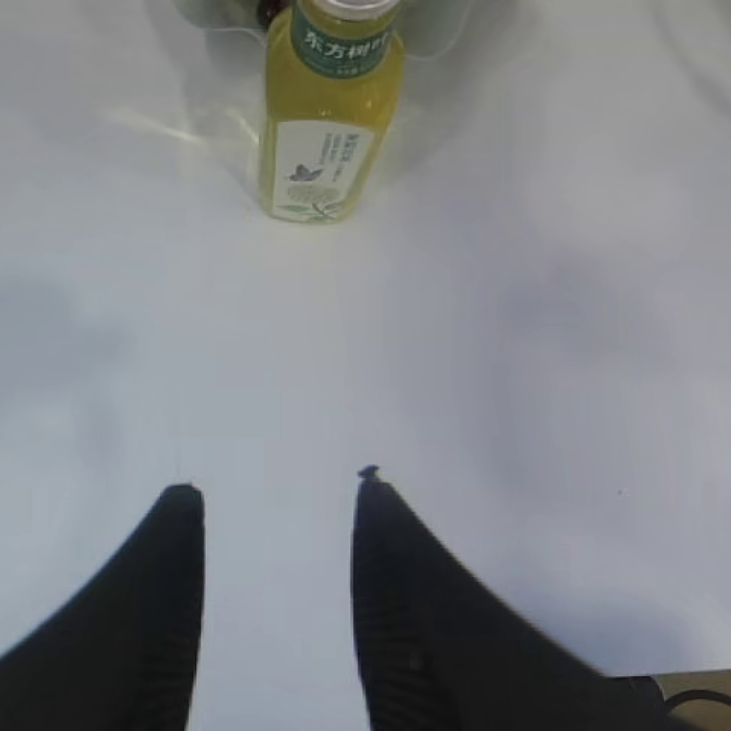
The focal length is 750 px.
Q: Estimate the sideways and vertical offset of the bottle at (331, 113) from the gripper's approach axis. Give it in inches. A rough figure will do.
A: right by 1 inch, then up by 2 inches
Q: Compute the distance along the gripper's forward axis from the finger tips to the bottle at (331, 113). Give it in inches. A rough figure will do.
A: ~9 inches
